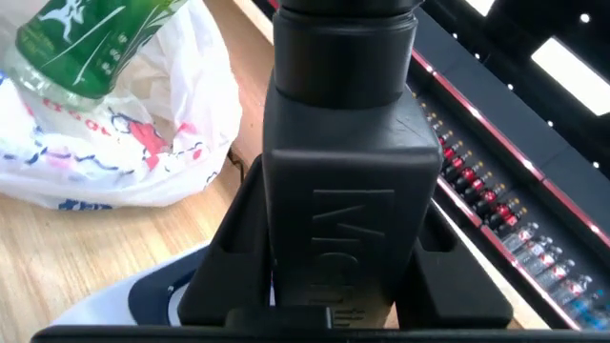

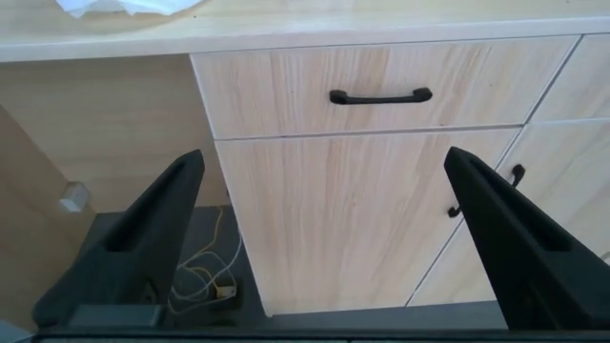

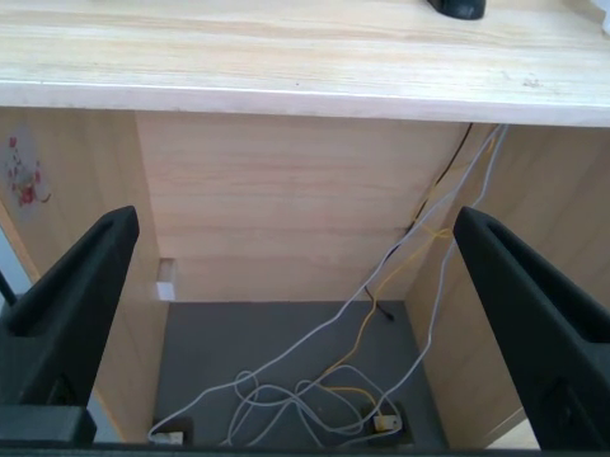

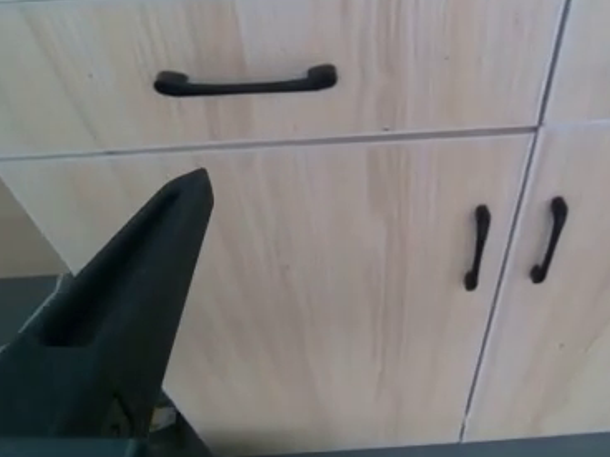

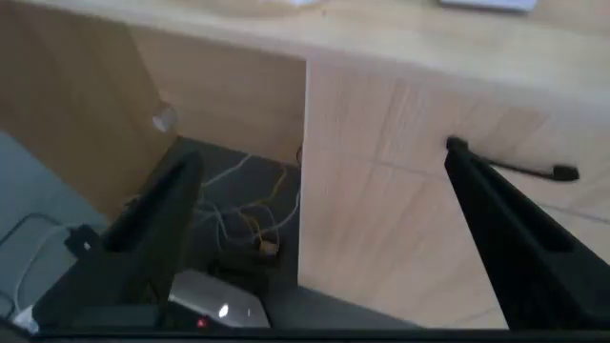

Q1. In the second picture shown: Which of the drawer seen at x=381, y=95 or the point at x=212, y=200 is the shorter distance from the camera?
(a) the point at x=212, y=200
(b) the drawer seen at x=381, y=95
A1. b

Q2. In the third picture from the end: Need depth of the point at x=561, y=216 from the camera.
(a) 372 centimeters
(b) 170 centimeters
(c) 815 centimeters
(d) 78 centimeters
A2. d

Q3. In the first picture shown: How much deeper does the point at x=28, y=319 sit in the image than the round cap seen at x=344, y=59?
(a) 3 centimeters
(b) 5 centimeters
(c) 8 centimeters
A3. c

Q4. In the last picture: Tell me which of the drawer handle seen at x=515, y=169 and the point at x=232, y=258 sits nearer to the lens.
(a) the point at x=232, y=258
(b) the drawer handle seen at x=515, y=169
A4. b

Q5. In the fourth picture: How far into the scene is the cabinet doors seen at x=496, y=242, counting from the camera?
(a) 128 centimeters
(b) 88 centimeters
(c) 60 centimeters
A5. c

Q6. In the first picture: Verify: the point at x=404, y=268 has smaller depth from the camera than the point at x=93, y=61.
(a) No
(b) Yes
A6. b

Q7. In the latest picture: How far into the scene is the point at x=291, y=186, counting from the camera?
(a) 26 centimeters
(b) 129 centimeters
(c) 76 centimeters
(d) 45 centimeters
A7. b

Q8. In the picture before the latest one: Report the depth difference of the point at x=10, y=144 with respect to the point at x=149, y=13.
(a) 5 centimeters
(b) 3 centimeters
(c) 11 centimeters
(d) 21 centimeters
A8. c

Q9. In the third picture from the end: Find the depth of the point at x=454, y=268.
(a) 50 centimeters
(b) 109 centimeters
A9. b

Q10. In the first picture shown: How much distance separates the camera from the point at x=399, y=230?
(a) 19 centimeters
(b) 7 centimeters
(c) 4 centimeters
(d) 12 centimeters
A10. b

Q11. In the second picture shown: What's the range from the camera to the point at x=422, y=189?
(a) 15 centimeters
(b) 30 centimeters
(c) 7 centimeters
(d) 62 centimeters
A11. d

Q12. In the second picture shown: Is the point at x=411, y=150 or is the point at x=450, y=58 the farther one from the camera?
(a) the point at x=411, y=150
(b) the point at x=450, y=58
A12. a

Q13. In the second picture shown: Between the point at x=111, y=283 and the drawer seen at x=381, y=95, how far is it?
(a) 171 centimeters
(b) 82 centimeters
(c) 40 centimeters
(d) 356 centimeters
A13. c

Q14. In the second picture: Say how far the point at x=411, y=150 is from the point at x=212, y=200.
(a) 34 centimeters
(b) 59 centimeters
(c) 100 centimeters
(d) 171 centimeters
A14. c

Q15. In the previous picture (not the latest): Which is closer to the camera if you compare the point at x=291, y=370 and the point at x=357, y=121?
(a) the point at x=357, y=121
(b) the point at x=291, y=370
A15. a

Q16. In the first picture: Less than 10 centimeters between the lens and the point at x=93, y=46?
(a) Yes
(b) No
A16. b

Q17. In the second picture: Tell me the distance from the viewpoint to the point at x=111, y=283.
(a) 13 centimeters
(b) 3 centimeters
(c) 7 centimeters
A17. c

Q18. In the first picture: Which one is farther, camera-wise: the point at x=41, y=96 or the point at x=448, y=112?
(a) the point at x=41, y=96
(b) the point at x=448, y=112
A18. b

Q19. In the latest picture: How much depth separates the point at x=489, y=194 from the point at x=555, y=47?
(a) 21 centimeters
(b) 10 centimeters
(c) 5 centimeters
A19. a

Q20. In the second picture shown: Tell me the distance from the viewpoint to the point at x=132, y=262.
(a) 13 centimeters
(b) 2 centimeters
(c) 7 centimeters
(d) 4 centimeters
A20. c

